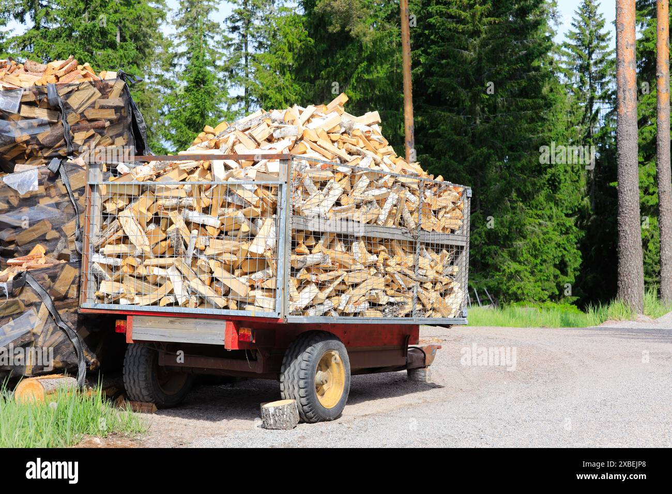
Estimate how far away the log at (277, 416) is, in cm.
631.2
